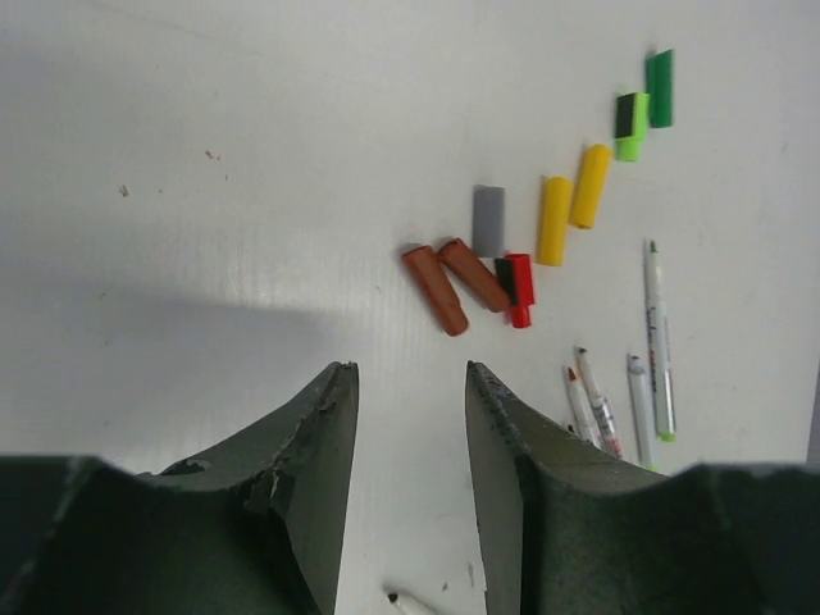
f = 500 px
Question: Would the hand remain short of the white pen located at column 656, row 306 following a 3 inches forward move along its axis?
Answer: Yes

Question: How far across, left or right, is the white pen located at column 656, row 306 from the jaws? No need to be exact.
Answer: Right 6 inches

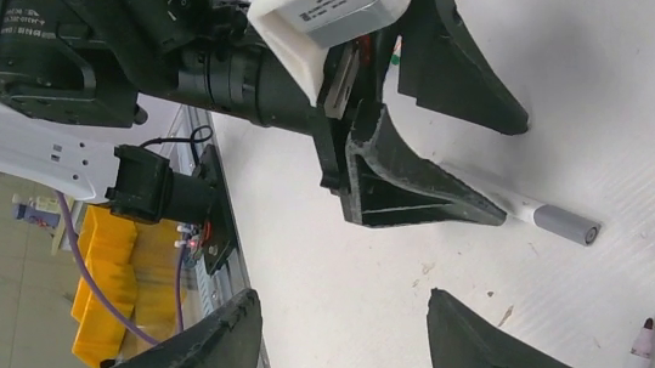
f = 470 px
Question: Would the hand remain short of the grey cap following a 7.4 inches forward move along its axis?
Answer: No

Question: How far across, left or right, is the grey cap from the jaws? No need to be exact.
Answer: Right 4 inches

